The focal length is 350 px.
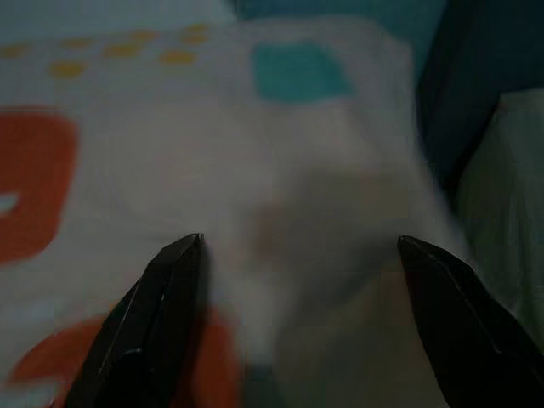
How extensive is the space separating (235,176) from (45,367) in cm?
7.5

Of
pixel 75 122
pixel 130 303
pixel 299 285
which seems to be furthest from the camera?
pixel 75 122

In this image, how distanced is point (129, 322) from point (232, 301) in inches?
1.43

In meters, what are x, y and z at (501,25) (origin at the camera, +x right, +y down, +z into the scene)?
(0.229, -0.175, 0.344)

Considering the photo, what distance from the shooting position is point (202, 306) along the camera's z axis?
10.2 centimetres

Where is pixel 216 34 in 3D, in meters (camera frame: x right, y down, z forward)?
(-0.028, -0.085, 0.175)

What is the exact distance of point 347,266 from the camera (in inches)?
4.33

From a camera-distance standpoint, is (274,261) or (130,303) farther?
(274,261)

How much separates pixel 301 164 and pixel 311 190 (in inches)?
0.45

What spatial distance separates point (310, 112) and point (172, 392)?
0.354 ft

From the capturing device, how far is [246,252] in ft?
0.36

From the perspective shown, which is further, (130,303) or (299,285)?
(299,285)

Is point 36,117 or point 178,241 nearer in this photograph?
point 178,241

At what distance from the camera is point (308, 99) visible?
14.5cm

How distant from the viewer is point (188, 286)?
9.0 cm

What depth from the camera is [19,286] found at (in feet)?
0.32

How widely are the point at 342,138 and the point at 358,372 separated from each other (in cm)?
8.1

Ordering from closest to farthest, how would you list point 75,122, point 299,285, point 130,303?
point 130,303 < point 299,285 < point 75,122

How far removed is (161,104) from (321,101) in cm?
6.5

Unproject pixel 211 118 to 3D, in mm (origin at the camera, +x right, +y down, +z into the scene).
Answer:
(-24, -32, 135)

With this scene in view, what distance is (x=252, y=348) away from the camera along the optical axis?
9.6 centimetres

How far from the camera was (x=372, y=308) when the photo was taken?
10.4 centimetres

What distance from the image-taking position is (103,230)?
11.0 cm
